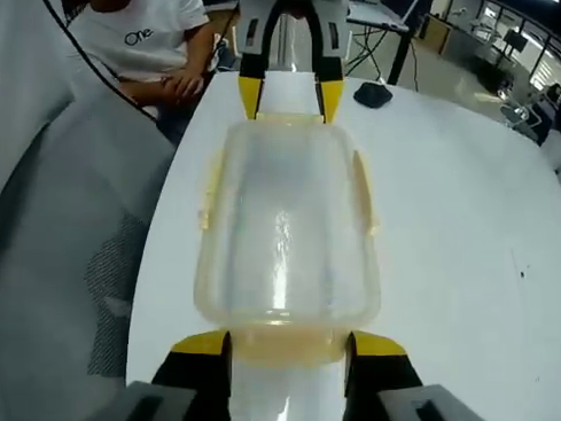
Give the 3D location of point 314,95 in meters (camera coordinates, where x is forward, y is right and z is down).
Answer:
(0.451, 0.069, -0.234)

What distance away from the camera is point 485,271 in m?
0.258

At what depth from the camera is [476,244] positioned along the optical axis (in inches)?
11.07

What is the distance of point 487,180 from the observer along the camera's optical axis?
0.358 metres

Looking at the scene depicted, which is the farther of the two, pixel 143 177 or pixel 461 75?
pixel 461 75

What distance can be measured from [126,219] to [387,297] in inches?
13.45

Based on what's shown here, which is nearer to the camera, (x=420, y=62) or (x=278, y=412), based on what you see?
(x=278, y=412)

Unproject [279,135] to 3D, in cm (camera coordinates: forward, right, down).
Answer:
(20.6, -0.1, -6.6)

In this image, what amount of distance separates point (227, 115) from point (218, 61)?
53.7 cm

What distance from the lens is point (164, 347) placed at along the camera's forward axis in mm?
207

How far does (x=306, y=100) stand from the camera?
43.9 centimetres

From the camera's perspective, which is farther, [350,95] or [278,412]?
[350,95]

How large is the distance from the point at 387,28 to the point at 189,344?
71.5 cm

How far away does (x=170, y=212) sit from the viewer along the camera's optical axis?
294mm

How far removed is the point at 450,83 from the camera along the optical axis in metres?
2.390

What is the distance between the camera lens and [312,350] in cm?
10.8

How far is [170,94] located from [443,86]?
10.461 feet
